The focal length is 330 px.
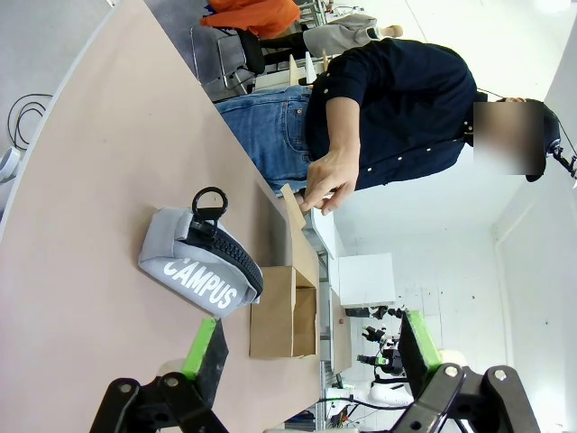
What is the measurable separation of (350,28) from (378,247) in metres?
2.43

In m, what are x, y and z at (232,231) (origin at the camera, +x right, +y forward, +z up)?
(-0.106, 0.598, -0.018)

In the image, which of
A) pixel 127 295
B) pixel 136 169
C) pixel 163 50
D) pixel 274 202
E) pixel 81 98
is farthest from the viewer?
pixel 274 202

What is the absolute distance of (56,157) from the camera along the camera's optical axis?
24.0 cm

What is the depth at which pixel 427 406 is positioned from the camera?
0.07 m

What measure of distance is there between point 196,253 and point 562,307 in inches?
105.82

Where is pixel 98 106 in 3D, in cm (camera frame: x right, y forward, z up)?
(-20.3, 29.2, 12.2)

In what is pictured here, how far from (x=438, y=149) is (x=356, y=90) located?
0.990 ft

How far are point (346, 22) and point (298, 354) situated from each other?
2092 millimetres

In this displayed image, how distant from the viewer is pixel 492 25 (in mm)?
1664

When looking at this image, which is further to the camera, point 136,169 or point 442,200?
point 442,200

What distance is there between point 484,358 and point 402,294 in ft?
3.89

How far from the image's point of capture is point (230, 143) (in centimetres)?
62.5

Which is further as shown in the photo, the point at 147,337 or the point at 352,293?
the point at 352,293

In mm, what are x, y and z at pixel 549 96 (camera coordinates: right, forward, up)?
(2043, 1850, 986)

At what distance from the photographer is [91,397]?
0.781 ft

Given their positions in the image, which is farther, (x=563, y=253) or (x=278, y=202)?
(x=563, y=253)

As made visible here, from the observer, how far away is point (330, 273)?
2160mm

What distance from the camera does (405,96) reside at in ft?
2.38

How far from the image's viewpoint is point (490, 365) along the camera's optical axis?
2.75 metres

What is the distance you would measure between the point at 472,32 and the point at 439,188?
1.44 metres

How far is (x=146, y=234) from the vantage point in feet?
1.14

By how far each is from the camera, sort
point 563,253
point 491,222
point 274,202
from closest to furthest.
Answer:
point 274,202
point 563,253
point 491,222
